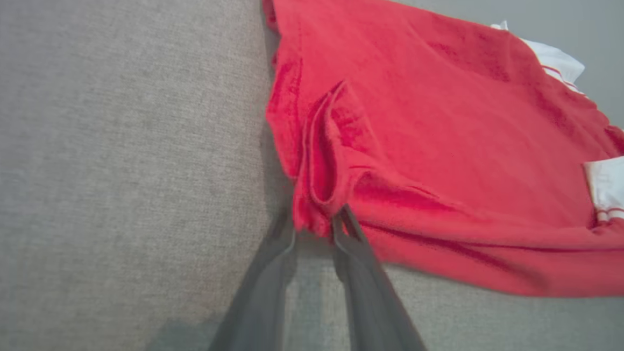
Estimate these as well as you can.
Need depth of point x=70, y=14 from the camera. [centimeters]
~13.2 centimeters
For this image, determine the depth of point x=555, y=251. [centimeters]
~16.3 centimeters
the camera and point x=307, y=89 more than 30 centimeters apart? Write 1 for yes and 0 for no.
0
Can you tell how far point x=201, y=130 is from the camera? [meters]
~0.128 meters
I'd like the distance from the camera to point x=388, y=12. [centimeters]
~19.9 centimeters
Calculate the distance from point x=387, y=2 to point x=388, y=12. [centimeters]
~1.1 centimeters
